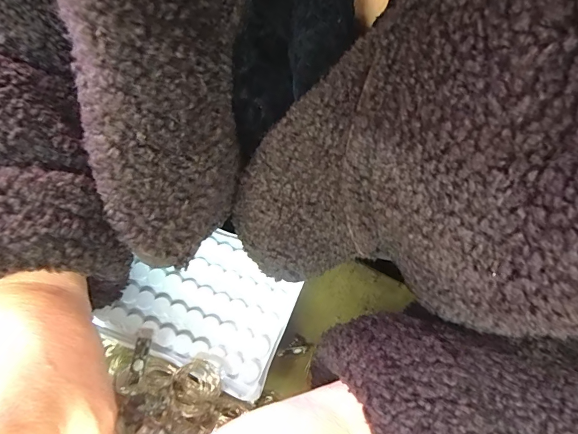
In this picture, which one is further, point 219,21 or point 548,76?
point 219,21

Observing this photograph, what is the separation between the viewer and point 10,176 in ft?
0.536

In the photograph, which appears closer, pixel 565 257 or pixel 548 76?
pixel 548 76

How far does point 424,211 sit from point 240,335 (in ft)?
0.490

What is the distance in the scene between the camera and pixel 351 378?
17.3cm

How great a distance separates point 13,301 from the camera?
6.29 inches

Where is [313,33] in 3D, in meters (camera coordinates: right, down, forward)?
(0.012, -0.088, 0.181)

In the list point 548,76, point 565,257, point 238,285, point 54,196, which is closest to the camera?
point 548,76

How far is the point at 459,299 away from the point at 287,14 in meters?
0.166

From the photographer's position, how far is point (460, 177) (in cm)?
13.5

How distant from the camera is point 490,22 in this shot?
10.8 cm

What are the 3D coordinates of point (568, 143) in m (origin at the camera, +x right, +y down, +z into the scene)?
(0.079, -0.021, 0.107)

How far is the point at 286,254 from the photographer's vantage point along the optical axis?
212 millimetres

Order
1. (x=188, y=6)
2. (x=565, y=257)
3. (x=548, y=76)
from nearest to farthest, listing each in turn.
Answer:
(x=548, y=76) < (x=565, y=257) < (x=188, y=6)

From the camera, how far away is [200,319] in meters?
0.245

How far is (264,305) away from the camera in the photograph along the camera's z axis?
0.253 meters

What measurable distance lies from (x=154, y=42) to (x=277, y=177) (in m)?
0.077

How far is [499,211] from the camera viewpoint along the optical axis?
132mm

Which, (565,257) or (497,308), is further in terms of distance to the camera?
(497,308)

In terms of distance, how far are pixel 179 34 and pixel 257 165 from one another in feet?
0.233

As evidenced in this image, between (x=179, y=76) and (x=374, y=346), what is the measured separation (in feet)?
0.481

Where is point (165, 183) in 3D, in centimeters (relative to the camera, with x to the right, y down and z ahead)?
(-5.7, -1.6, 17.5)
